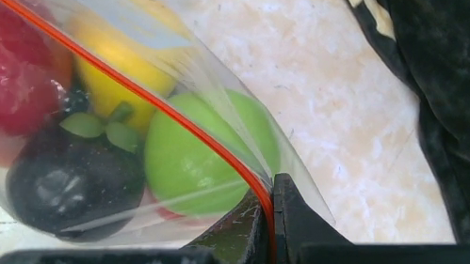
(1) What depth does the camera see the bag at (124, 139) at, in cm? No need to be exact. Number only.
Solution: 20
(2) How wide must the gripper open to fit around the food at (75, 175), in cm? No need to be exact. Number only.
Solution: 7
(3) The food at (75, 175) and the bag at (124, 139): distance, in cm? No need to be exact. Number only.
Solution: 3
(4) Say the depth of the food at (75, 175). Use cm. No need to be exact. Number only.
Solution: 19
